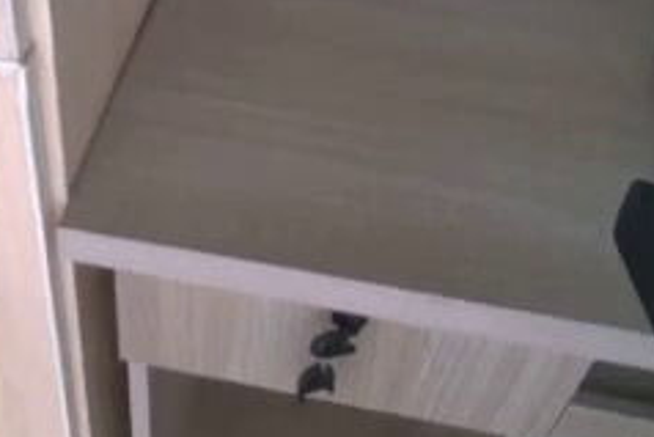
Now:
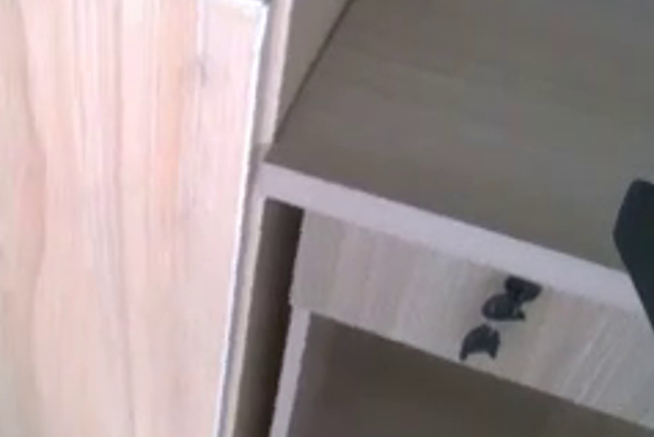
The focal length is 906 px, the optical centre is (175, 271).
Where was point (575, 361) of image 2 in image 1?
[414, 385]
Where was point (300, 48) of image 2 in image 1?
[84, 93]
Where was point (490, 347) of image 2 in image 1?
[327, 382]
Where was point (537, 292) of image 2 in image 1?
[362, 326]
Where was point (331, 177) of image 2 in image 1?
[132, 234]
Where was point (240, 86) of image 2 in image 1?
[15, 153]
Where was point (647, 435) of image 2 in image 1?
out of view
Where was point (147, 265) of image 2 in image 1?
out of view
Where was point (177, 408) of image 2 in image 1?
out of view
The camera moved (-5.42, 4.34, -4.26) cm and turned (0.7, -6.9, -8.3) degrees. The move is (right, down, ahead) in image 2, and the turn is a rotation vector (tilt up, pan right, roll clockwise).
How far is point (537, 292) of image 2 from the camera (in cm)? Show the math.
Same point in image 1: (362, 326)
Lens distortion: small
Without the rotation = (362, 326) rotated by (-0.7, 6.9, 8.3) degrees = (468, 374)
Disparity in y = 374 - 292 = 82 px
Pixels from centre = 374 - 271 = 103 px
Depth = (focal length · move down - pixels from centre · move ahead) / disparity = (906 · 4.34 - 103 · (-4.26)) / 82 = (3932.04 - (-438.78)) / 82 = 4370.82 / 82 = 53.3 cm
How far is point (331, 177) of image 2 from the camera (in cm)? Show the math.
Same point in image 1: (132, 234)
Lens distortion: small
Without the rotation = (132, 234) rotated by (-0.7, 6.9, 8.3) degrees = (246, 247)
Disparity in x = 246 - 331 = -85 px
Pixels from centre = 246 - 175 = 71 px
Depth = (focal length · move right - pixels from centre · move ahead) / disparity = (906 · (-5.42) - 71 · (-4.26)) / (-85) = (-4910.52 - (-302.46)) / (-85) = -4608.06 / (-85) = 54.2 cm
